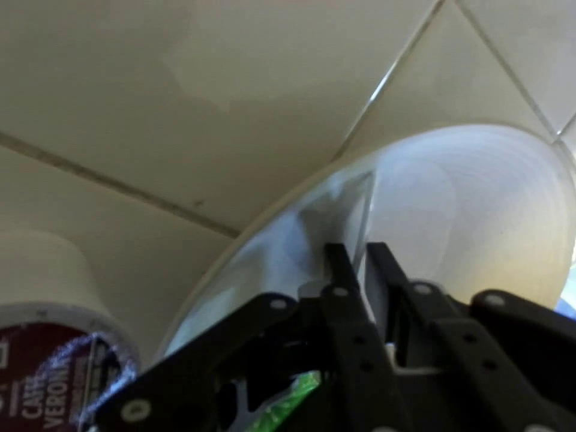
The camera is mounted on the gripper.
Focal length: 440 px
- What is the depth value of the point at (366, 216)?
- It's about 0.175m away.
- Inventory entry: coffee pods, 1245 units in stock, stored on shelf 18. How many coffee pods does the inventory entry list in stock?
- The entry lists 1245 units in stock.
- distance the point at (366, 216) and the plate at (477, 134)
- About 0.053m, straight-line.
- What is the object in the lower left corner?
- A coffee pod
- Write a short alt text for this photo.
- A black robotic gripper over a white dish on pale tiles, with a coffee pod nearby.
- Please report how much more distance separates the camera from the plate at (477, 134) than from point (133, 96).
- Depth difference is 0.048m.
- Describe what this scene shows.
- A black gripper reaches over a white, rounded dish on a pale tiled surface. A coffee pod with a dark red label sits in the lower left corner. Something bright green shows through the gripper near the bottom.
- Give me the depth of point (451, 93).
- About 0.177m from the camera.
